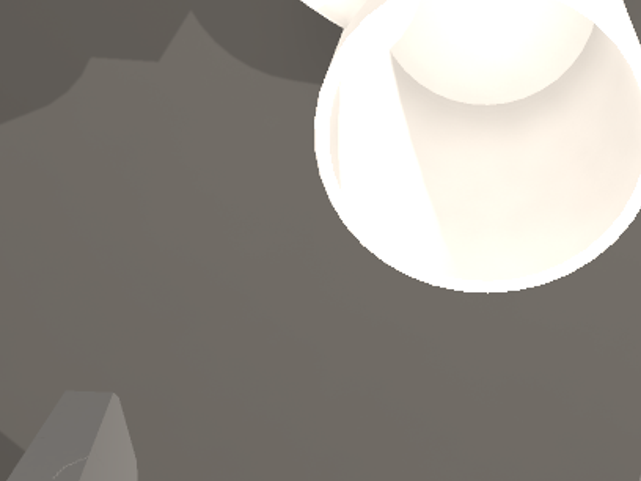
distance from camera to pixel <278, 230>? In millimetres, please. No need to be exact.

355 mm

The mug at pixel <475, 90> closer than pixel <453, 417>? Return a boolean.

True

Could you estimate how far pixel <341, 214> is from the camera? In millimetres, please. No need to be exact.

224 mm

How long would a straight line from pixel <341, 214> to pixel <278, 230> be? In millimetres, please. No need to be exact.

133 mm

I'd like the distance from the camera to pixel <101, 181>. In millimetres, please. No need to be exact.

356 mm

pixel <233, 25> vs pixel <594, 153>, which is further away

Pixel <233, 25>

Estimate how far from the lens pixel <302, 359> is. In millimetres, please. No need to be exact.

381 mm

